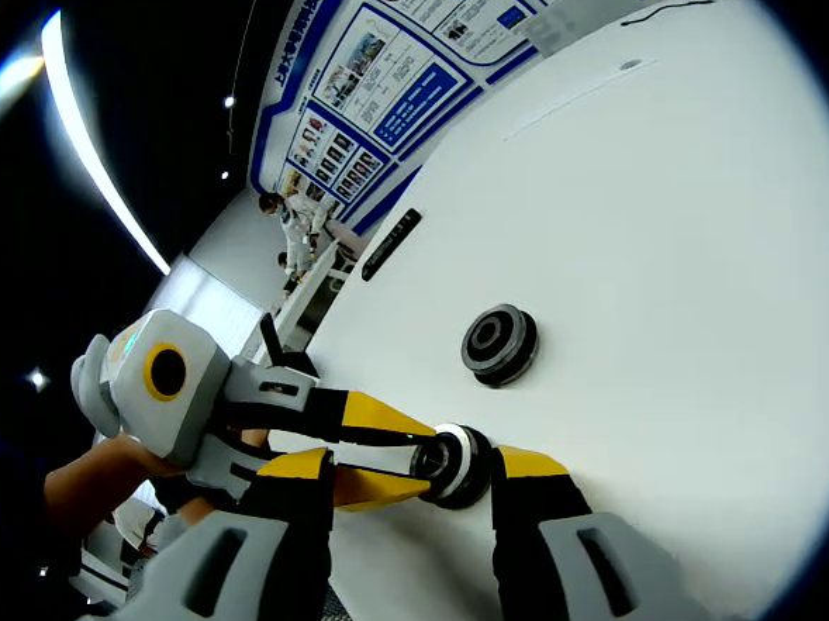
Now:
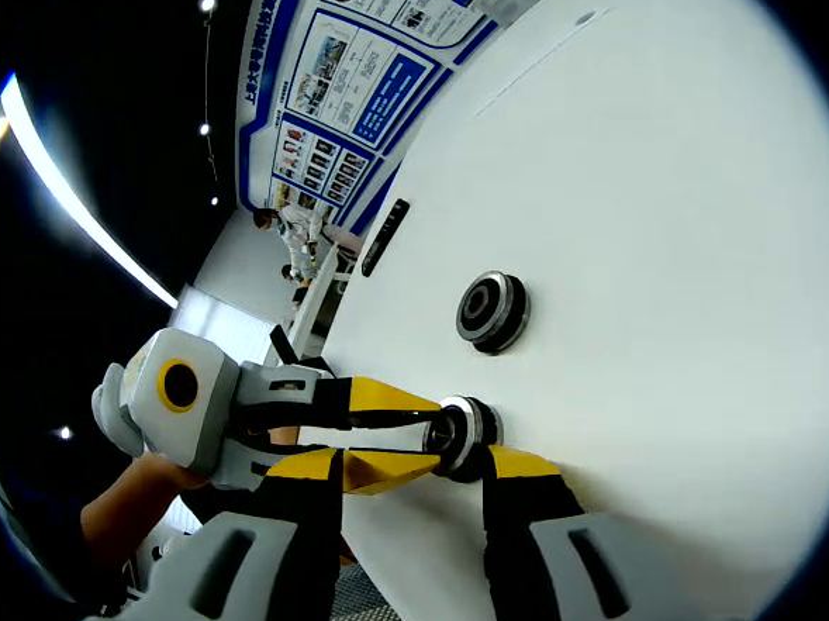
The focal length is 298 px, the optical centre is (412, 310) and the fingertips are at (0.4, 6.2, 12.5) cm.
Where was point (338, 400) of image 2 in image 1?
[331, 412]
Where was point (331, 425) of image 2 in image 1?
[318, 436]
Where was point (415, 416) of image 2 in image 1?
[409, 438]
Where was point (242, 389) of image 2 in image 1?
[230, 385]
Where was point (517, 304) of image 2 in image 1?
[527, 342]
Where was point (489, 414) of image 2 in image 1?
[486, 445]
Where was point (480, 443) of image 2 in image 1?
[473, 473]
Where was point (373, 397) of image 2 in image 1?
[368, 414]
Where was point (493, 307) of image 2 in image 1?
[503, 342]
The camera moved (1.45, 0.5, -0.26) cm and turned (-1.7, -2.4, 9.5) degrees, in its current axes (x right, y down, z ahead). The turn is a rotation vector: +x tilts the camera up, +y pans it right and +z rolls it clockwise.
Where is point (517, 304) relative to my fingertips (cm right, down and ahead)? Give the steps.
Match in image 1: (527, 342)
Lens distortion: too large to triangulate
Estimated depth ≈ 14.4 cm
Right of the camera ≈ 5.3 cm
Down from the camera ≈ -0.3 cm
Offset = (right, down, depth) - fingertips = (5.3, -0.3, 14.4) - (0.4, 6.2, 12.5) = (4.9, -6.5, 1.9) cm
Between the fingers? no
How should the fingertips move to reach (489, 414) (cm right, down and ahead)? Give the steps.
Match in image 1: (486, 445)
Lens distortion: too large to triangulate
Estimated depth ≈ 13.1 cm
Right of the camera ≈ 3.6 cm
Down from the camera ≈ 4.9 cm
Offset = (right, down, depth) - fingertips = (3.6, 4.9, 13.1) - (0.4, 6.2, 12.5) = (3.2, -1.3, 0.6) cm
Between the fingers? maybe
